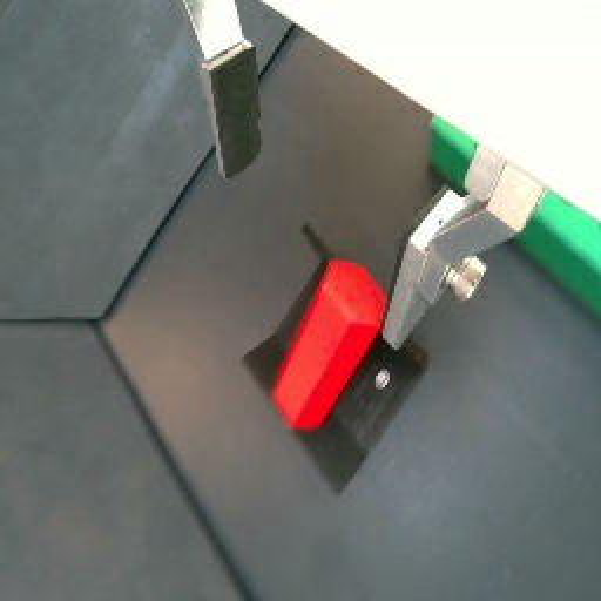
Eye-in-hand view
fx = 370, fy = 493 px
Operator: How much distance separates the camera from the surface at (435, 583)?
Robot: Roughly 29 cm.
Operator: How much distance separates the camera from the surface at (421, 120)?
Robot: Roughly 35 cm.
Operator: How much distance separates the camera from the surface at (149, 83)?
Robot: Roughly 38 cm.
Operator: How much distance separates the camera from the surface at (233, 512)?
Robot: Roughly 35 cm.
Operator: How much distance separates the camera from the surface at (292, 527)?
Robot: Roughly 33 cm.
